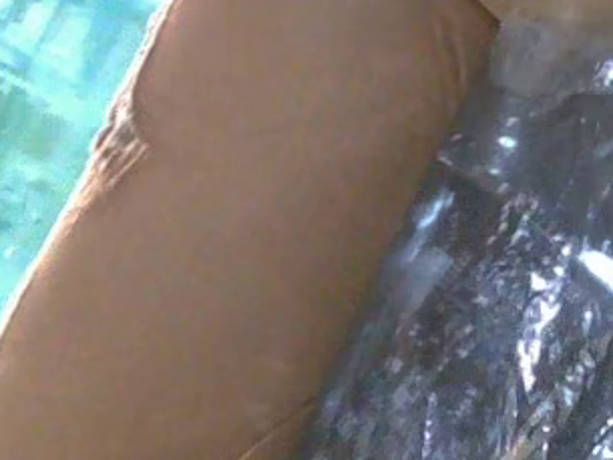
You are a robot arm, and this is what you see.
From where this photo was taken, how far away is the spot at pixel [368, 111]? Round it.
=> 27 cm
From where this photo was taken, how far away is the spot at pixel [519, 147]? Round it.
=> 26 cm
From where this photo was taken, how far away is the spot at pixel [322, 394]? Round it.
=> 28 cm
